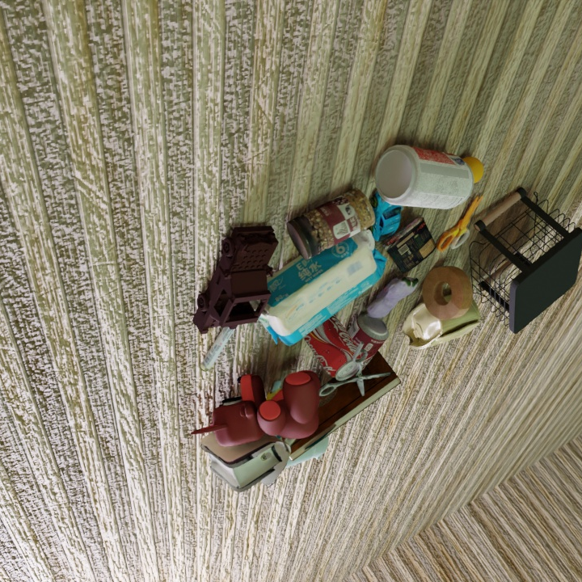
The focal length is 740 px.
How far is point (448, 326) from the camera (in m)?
1.38
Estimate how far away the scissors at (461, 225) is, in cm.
124.3
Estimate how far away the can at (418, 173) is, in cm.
100.9
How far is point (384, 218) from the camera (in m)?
1.05
